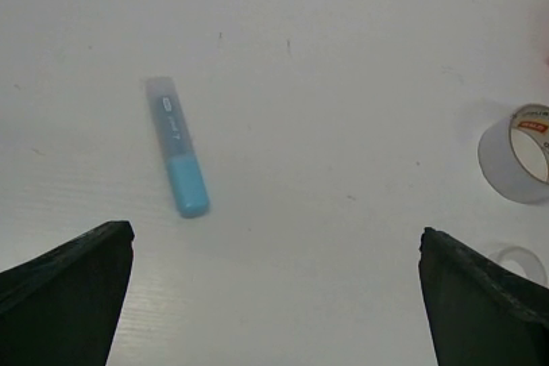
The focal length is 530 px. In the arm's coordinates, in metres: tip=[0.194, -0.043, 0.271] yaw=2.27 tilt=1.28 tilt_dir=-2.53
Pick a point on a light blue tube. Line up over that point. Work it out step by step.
Light blue tube: pixel (180, 164)
Spot straight below the gripper: (181, 330)
Gap right in the picture ≈ -0.014 m
Gap up in the picture ≈ 0.122 m
Picture right, in the arm's axes = (cos(yaw), sin(yaw)) = (cos(2.27), sin(2.27)) = (-0.644, 0.765)
Picture up, in the arm's axes = (-sin(yaw), cos(yaw)) = (-0.765, -0.644)
Move = gap right × picture right + gap up × picture up = -0.014 × (-0.644, 0.765) + 0.122 × (-0.765, -0.644) = (-0.084, -0.089) m
New position = tip + move = (0.194, -0.043) + (-0.084, -0.089) = (0.110, -0.132) m
Distance to move = √((-0.084)² + (-0.089)²) = 0.122 m
Lined up before moving (within 0.02 m)? 0.122 ≥ 0.02, so no
